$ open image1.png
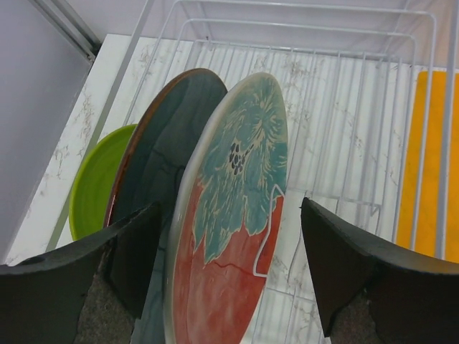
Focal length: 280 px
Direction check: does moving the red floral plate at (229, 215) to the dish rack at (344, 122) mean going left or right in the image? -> right
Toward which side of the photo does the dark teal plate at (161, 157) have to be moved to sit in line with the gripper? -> right
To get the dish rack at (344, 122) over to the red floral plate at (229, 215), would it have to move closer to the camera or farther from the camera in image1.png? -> closer
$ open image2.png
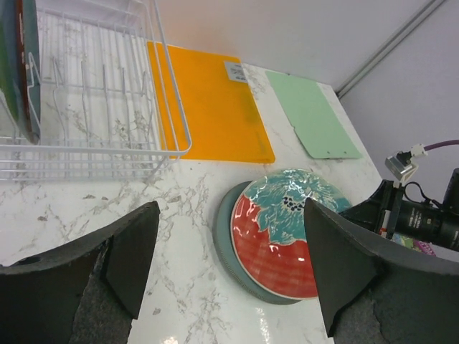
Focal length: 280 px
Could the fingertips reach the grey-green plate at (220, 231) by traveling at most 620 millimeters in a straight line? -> Yes.
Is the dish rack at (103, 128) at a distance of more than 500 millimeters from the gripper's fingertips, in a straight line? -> No.
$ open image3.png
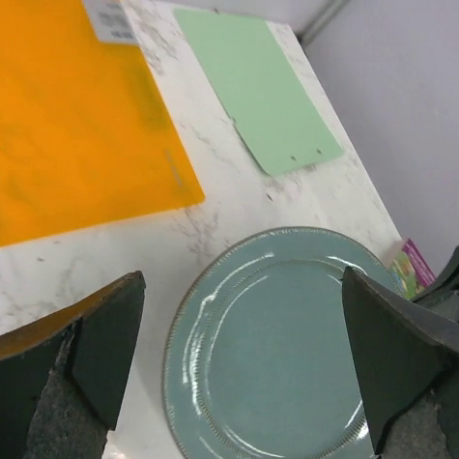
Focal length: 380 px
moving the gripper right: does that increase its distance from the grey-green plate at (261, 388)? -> No.
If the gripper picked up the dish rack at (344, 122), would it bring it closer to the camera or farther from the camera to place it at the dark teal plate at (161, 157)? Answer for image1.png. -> closer
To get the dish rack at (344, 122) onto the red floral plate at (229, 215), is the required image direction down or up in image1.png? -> down
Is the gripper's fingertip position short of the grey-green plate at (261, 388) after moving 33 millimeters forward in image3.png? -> No.
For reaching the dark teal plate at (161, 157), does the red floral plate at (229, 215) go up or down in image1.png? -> up
